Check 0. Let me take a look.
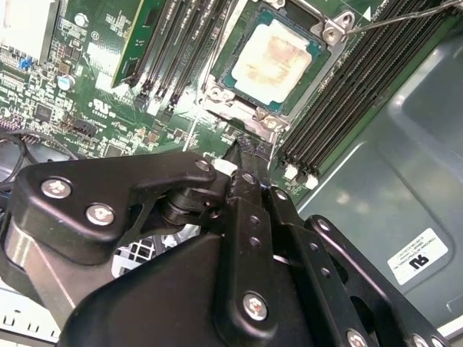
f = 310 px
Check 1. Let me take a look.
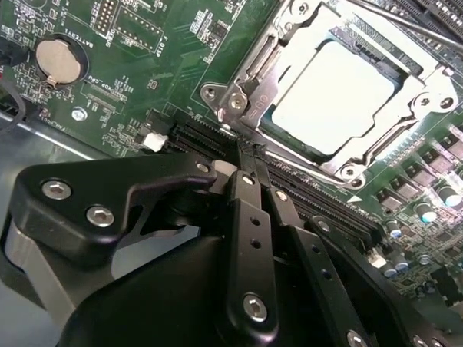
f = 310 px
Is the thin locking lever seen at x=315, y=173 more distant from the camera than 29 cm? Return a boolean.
False
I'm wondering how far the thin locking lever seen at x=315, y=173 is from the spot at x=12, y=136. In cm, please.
About 15.5 cm, straight-line.
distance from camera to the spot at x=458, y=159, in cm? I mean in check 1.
It's about 15.4 cm away.
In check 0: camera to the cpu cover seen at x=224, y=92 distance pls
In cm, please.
21.5 cm, roughly.
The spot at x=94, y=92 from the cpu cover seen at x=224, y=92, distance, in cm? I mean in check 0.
Around 9.5 cm, point to point.
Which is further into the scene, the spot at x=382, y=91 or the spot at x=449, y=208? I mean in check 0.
The spot at x=382, y=91 sits farther back.
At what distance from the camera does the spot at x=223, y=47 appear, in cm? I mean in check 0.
20.1 cm from the camera.
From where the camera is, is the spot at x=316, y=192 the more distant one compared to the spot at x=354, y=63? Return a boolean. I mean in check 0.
True
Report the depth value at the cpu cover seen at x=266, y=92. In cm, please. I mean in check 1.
Around 13.7 cm.
